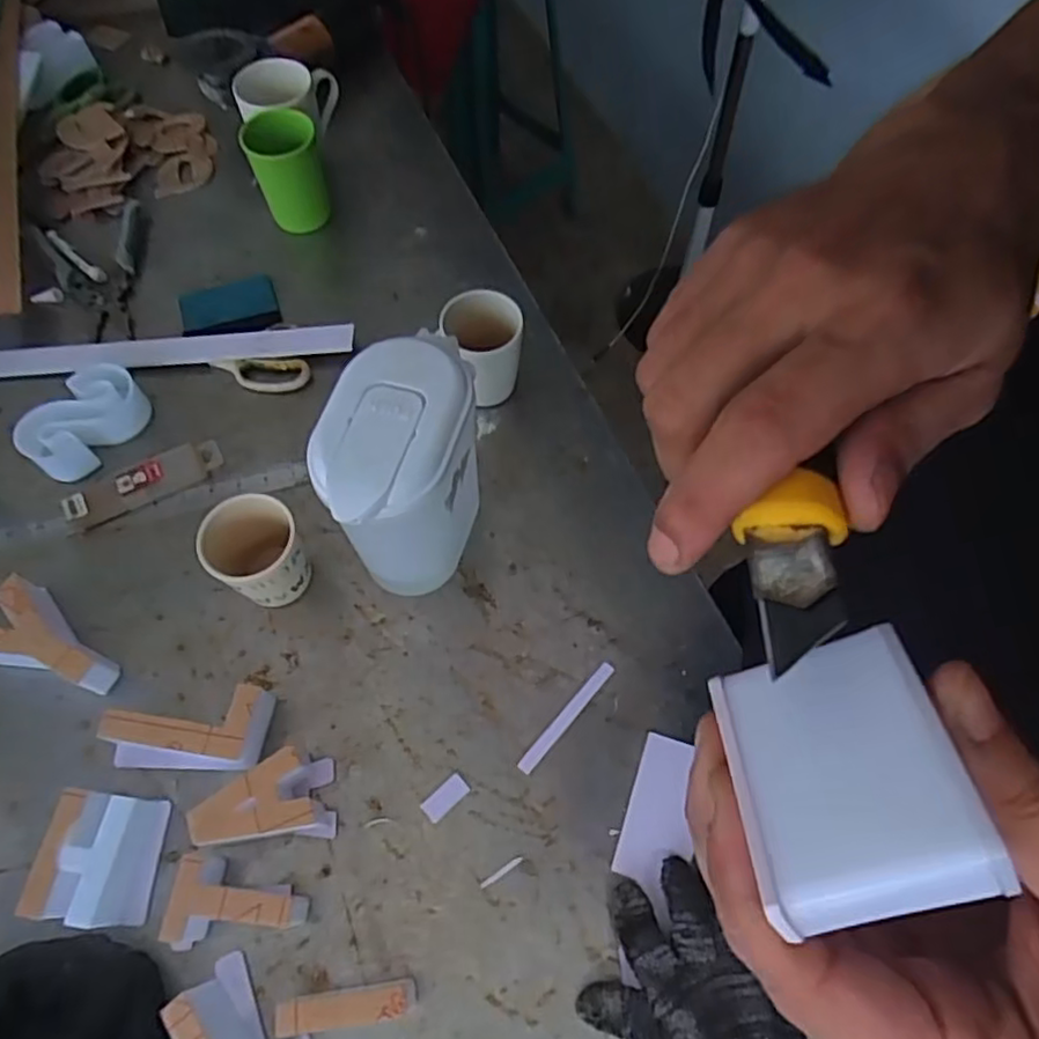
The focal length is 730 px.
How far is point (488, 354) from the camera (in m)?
0.648
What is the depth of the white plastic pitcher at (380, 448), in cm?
57.1
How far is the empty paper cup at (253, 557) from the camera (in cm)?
59.4
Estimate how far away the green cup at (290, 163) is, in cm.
77.2
